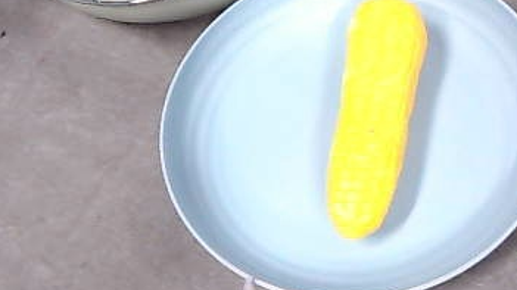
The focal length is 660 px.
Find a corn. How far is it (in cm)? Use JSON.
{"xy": [376, 117], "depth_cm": 32.2}
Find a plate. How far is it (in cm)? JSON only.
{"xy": [248, 133], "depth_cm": 36.9}
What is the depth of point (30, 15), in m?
0.456
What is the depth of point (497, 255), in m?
0.314
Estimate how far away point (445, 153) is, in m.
0.337
